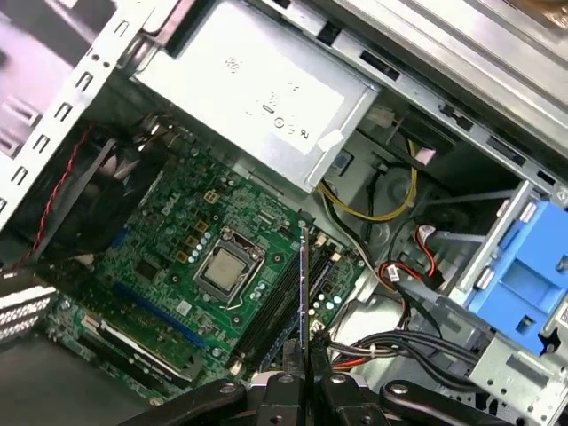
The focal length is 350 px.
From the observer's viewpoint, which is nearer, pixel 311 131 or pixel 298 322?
pixel 311 131

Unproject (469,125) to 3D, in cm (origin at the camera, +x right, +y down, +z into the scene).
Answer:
(11.2, -5.5, 20.9)

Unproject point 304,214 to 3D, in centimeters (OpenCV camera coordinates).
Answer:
(2.3, -0.4, 36.5)

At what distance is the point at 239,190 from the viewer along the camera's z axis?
35.8cm

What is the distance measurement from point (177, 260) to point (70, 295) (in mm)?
100

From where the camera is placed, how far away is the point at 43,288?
319 mm

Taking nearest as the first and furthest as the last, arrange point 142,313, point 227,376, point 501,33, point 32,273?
point 501,33 < point 32,273 < point 142,313 < point 227,376

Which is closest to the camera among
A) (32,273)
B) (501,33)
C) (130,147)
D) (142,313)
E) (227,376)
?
(501,33)

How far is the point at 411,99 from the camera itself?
0.209 metres

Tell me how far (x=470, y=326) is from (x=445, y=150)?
0.183m

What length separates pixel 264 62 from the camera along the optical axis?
217mm

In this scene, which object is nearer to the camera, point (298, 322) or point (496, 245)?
point (496, 245)

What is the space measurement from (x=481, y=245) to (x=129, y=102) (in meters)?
0.249

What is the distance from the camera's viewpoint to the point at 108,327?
28.5 cm

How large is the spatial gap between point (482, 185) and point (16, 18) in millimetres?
481

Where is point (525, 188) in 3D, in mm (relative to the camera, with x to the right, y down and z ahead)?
(147, -18, 210)

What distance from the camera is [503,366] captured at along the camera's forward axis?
21.2 cm

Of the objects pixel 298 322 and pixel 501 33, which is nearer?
pixel 501 33

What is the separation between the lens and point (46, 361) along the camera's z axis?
325 millimetres

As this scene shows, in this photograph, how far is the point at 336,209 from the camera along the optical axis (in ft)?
1.196

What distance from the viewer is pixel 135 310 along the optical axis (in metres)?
0.328

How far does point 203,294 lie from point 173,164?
0.135 m

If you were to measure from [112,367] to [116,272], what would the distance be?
0.097 m
